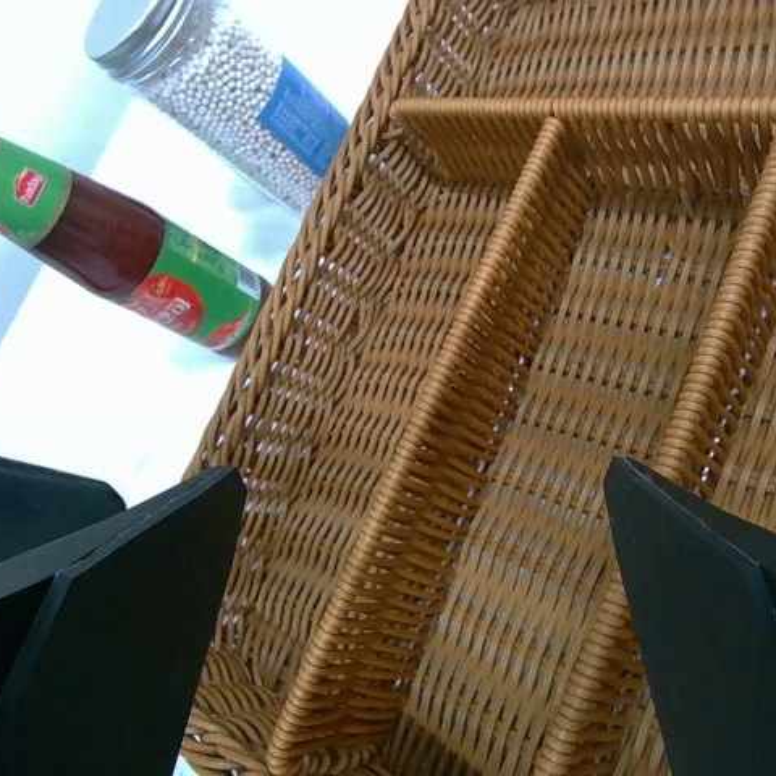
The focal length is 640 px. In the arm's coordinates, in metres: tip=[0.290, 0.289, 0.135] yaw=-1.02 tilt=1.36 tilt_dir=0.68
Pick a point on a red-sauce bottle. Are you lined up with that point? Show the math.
Red-sauce bottle: at (104, 243)
Spot straight below the gripper: (582, 553)
Gap right in the picture: about -0.178 m
Gap up in the picture: about 0.147 m
Picture right, in the arm's axes = (cos(yaw), sin(yaw)) = (cos(-1.02), sin(-1.02)) = (0.523, -0.852)
Picture up, in the arm's axes = (-sin(yaw), cos(yaw)) = (0.852, 0.523)
Move = gap right * picture right + gap up * picture up = -0.178 * (0.523, -0.852) + 0.147 * (0.852, 0.523) = (0.032, 0.229) m
Goal = tip + move = (0.290, 0.289) + (0.032, 0.229) = (0.322, 0.518) m
Length of the move = sqrt(0.032^2 + 0.229^2) = 0.231 m
Lined up (within 0.02 m)? 0.231 >= 0.02, so no
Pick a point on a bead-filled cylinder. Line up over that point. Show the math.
Bead-filled cylinder: at (217, 83)
Spot straight below the gripper: (582, 553)
Gap right in the picture: about -0.100 m
Gap up in the picture: about 0.193 m
Picture right, in the arm's axes = (cos(yaw), sin(yaw)) = (cos(-1.02), sin(-1.02)) = (0.523, -0.852)
Picture up, in the arm's axes = (-sin(yaw), cos(yaw)) = (0.852, 0.523)
Move = gap right * picture right + gap up * picture up = -0.100 * (0.523, -0.852) + 0.193 * (0.852, 0.523) = (0.112, 0.186) m
Goal = tip + move = (0.290, 0.289) + (0.112, 0.186) = (0.402, 0.475) m
Length of the move = sqrt(0.112^2 + 0.186^2) = 0.217 m
Lined up already (within 0.02 m)? 0.217 >= 0.02, so no
